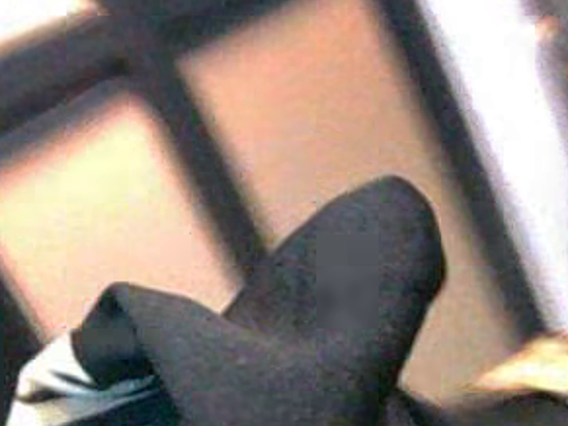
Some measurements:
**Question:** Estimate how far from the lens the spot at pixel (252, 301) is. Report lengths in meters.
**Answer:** I'd estimate 0.100 meters.

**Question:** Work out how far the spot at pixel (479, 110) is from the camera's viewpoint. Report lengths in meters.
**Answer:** I'd say 1.102 meters.

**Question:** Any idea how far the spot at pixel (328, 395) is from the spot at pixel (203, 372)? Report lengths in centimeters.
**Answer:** Close to 1.3 centimeters.

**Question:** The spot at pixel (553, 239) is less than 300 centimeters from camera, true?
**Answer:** yes

